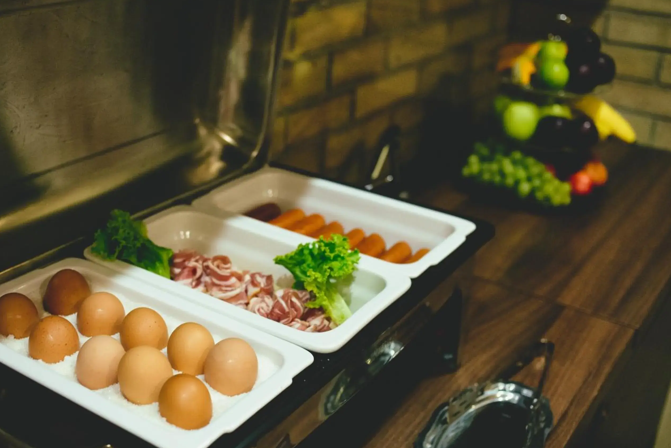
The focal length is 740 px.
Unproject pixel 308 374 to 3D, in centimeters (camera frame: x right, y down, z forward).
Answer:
(-3, 15, 74)

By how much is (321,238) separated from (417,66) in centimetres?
92

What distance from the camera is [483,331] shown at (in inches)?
47.6

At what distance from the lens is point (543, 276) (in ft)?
4.54

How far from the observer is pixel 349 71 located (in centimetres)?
151

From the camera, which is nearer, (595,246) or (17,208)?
(17,208)

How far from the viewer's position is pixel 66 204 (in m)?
0.96

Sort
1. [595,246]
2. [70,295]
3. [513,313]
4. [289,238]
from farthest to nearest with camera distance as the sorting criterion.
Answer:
[595,246]
[513,313]
[289,238]
[70,295]

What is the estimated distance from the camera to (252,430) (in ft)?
2.17

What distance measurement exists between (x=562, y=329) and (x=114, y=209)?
0.73m

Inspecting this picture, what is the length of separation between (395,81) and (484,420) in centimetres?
92

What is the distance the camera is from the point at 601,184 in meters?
1.65

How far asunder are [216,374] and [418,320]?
0.29 meters

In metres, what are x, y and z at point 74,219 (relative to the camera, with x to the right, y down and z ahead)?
(-0.35, -0.01, 0.97)

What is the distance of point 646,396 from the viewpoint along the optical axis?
1.61 metres

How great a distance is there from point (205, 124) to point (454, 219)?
427mm

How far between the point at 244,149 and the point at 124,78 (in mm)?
266

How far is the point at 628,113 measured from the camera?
2.05 meters

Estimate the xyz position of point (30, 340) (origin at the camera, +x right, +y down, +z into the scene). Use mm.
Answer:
(-320, 122, 767)

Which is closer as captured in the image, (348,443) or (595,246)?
(348,443)

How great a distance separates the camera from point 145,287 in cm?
86

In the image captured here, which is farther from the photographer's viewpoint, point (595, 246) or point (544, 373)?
point (595, 246)

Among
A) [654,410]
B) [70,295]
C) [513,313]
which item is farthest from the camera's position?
[654,410]
